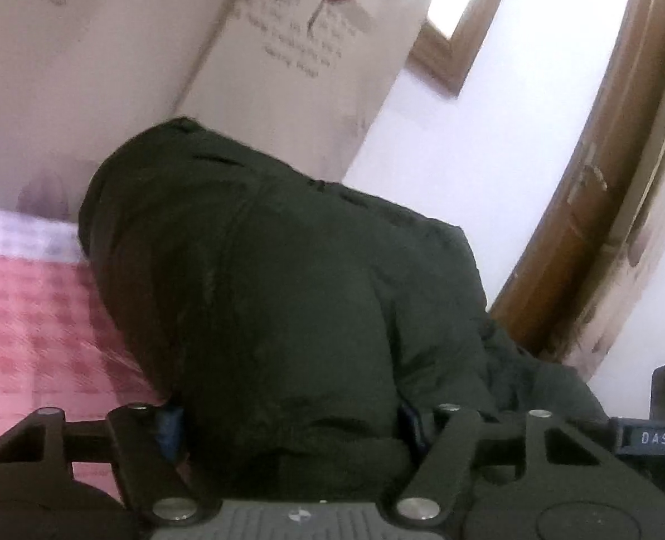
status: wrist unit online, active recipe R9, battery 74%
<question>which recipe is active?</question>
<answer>R9</answer>
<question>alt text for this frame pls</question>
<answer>Dark fabric bundle at a black gripper</answer>
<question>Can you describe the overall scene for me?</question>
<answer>A dark, bulky piece of fabric fills the middle of the view, right up against a black gripper. Behind it are pale walls, a brown wooden door and a board or panel with printed text. A pink and white checked cloth shows on the left, and the whole view is tilted.</answer>
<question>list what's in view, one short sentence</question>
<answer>A dark bunched fabric item, a black gripper, a checked cloth, a panel with printed text, a wooden door, part of a wooden frame and pale walls.</answer>
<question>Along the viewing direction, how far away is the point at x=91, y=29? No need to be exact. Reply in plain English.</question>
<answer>The range from the camera to the point at x=91, y=29 is 275 mm.</answer>
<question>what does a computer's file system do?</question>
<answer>It organizes how files are stored, named and found on a storage device.</answer>
